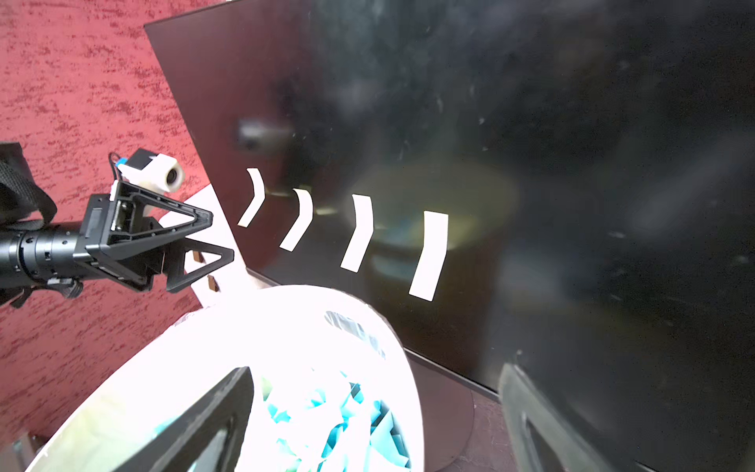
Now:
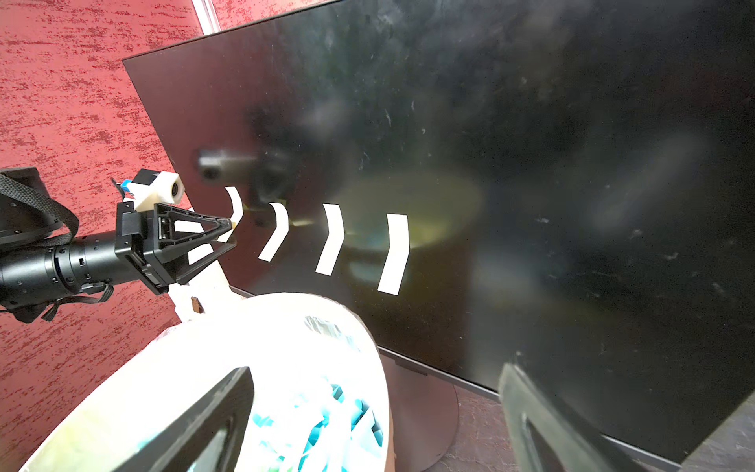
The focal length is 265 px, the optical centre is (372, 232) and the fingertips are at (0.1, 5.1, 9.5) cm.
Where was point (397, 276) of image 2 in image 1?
[434, 281]
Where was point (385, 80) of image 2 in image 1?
[441, 58]
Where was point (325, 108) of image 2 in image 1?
[365, 87]
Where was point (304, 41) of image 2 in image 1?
[347, 8]
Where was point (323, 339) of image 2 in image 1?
[343, 336]
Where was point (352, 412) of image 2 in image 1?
[371, 413]
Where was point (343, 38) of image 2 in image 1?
[395, 6]
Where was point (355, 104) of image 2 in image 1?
[401, 85]
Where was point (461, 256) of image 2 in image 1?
[491, 256]
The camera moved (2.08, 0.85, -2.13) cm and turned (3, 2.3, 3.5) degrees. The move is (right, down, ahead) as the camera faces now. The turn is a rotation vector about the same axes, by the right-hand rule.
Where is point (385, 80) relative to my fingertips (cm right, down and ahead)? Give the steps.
In image 1: (441, 58)
Lens distortion: small
With the camera's turn undone = (441, 58) rotated by (-3, -2.3, -3.5) degrees = (418, 75)
Shift in x = 418 − 385 = 33 px
Pixels from centre = 418 − 372 = 46 px
Depth = (focal length × move right − pixels from centre × move ahead) ÷ shift = (265 × 2.08 − 46 × (-2.13)) ÷ 33 = (551.2 − (-97.98)) ÷ 33 = 649.18 ÷ 33 = 19.7 cm
Right of the camera ≈ 1.0 cm
Down from the camera ≈ -10.5 cm
Offset = (right, down, depth) − fingertips = (1.0, -10.5, 19.7) − (0.1, 5.1, 9.5) = (0.9, -15.6, 10.2) cm
If I closed now, would that point be between the fingertips? no
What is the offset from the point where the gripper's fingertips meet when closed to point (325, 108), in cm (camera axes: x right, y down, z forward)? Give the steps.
In image 1: (365, 87)
Lens distortion: small
With the camera's turn undone = (365, 87) rotated by (-3, -2.3, -3.5) degrees = (346, 105)
Shift in x = 346 − 325 = 21 px
Pixels from centre = 346 − 372 = -26 px
Depth = (focal length × move right − pixels from centre × move ahead) ÷ shift = (265 × 2.08 − (-26) × (-2.13)) ÷ 21 = (551.2 − 55.38) ÷ 21 = 495.82 ÷ 21 = 23.6 cm
Right of the camera ≈ -4.2 cm
Down from the camera ≈ -10.3 cm
Offset = (right, down, depth) − fingertips = (-4.2, -10.3, 23.6) − (0.1, 5.1, 9.5) = (-4.3, -15.4, 14.1) cm
If I closed now, would that point be between the fingertips? no
